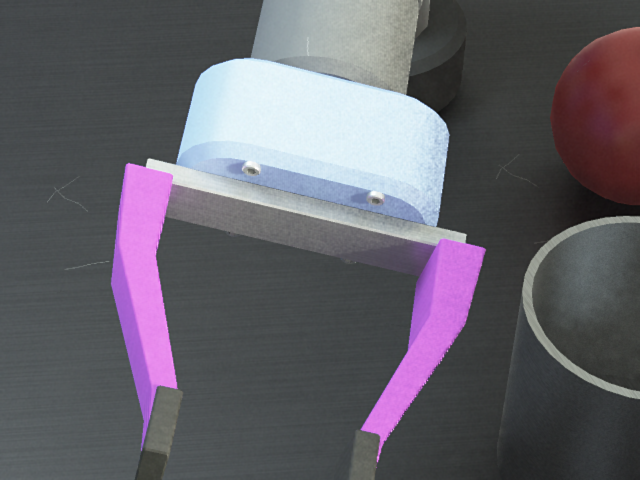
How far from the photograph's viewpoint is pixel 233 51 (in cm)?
68.7

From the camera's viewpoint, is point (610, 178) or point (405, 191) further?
point (610, 178)

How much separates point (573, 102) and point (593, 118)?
1.3 cm

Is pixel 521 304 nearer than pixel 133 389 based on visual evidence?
Yes

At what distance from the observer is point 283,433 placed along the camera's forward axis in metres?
0.529

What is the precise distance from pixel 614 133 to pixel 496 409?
0.121 m

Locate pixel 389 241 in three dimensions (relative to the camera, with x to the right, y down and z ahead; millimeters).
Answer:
(19, 0, 398)

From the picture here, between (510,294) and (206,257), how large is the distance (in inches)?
4.82

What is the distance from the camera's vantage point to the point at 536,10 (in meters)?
0.714

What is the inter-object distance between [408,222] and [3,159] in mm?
285

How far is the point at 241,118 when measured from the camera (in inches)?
15.30

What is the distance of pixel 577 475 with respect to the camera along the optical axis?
1.544 ft

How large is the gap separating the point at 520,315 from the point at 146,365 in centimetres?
15.2

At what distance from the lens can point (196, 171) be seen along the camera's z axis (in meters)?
0.392

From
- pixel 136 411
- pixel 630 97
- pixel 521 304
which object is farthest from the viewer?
pixel 630 97

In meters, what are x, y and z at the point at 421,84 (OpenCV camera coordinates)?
(0.044, -0.067, 0.633)

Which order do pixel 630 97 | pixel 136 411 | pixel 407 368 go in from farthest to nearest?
pixel 630 97 > pixel 136 411 > pixel 407 368

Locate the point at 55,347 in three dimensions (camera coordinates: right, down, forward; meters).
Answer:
(-0.100, 0.041, 0.556)

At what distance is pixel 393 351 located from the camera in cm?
55.7

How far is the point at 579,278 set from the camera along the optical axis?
19.86 inches

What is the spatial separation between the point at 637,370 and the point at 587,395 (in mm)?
101

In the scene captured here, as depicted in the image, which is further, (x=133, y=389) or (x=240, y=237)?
(x=240, y=237)

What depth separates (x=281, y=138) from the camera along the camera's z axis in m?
0.387
